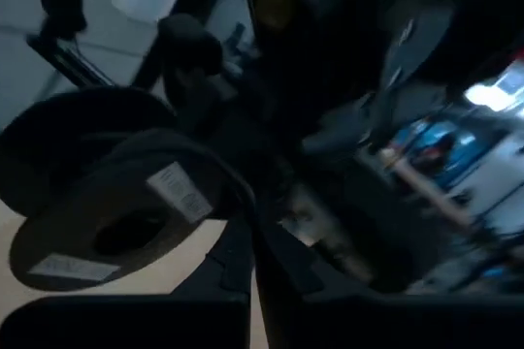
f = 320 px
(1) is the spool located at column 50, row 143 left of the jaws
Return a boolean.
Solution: True
